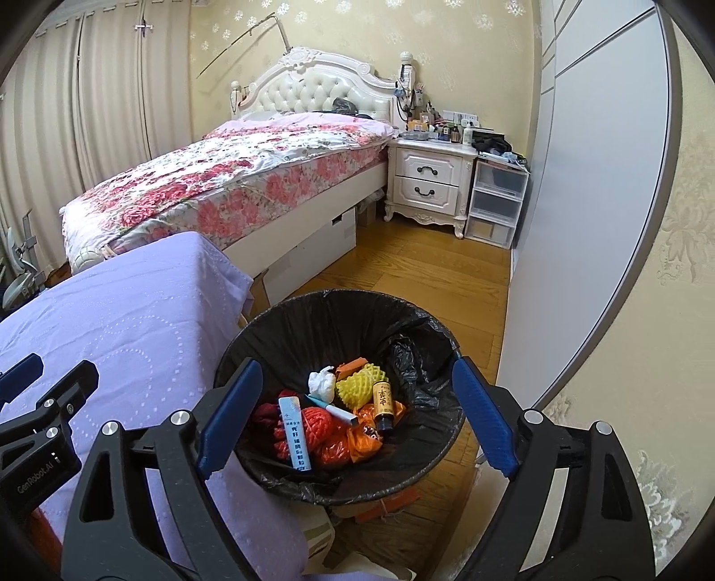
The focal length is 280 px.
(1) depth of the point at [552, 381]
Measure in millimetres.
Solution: Relative to the camera, the point at [552, 381] sits at a depth of 365 mm.
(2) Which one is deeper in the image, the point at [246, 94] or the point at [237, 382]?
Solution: Comparing how far the point at [237, 382] and the point at [246, 94] are from the camera, the farther is the point at [246, 94].
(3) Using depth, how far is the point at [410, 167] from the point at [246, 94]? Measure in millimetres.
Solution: Taking depth into account, the point at [410, 167] and the point at [246, 94] are 1976 mm apart.
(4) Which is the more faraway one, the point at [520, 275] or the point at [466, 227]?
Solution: Of the point at [520, 275] and the point at [466, 227], the one with the larger depth is the point at [466, 227].
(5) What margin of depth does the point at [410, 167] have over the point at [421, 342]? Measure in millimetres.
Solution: In this image, the point at [410, 167] is behind the point at [421, 342] by roughly 1180 mm.
